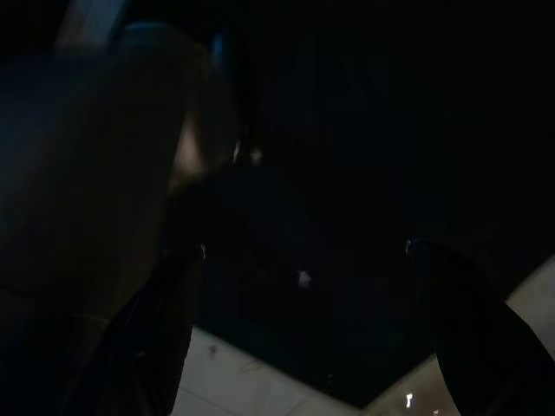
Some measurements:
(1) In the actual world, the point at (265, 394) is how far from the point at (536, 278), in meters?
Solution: 0.662 m.
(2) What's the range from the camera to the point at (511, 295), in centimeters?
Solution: 73.6 cm.
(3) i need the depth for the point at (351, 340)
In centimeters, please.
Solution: 83.8 cm.
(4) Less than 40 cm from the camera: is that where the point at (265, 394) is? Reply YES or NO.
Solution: NO.
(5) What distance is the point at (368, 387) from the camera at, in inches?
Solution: 34.0 in.
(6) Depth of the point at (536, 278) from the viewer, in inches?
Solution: 28.5 in.
